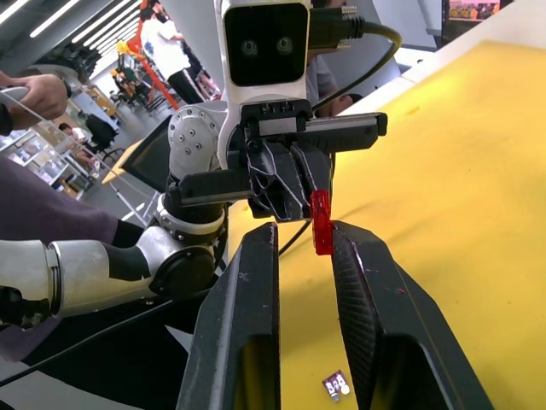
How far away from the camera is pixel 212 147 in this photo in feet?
0.87

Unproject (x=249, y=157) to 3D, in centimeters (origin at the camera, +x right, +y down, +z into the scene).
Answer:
(-1.0, -2.0, 16.0)

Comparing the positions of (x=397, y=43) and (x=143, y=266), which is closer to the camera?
(x=397, y=43)

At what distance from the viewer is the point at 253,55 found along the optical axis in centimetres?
16.3

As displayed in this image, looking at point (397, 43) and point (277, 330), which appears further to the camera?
point (397, 43)

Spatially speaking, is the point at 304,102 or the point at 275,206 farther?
the point at 304,102

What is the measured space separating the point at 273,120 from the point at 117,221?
72.1 centimetres

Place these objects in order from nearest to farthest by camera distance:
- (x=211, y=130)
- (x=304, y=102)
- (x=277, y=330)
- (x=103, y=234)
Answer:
1. (x=277, y=330)
2. (x=304, y=102)
3. (x=211, y=130)
4. (x=103, y=234)

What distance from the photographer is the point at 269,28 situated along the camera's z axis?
0.16m

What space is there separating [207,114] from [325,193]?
18.6cm

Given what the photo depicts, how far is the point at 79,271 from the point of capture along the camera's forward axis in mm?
280

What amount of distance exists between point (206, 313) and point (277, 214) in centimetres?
6.7

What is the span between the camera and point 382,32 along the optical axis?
190 millimetres

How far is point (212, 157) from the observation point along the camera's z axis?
0.885 feet

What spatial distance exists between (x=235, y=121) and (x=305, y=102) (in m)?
0.04

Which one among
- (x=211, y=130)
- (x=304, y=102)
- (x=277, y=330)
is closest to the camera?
(x=277, y=330)

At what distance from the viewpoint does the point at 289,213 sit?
0.12 metres

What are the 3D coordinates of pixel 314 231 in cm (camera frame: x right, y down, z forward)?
(1.3, 0.9, 9.8)

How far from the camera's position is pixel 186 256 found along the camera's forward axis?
1.028 ft

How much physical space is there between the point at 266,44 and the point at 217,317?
0.14 meters

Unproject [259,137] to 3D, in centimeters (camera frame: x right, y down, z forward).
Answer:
(-0.5, -3.1, 16.7)

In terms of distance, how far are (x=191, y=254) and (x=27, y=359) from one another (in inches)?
19.54

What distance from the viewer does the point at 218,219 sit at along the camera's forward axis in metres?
0.32
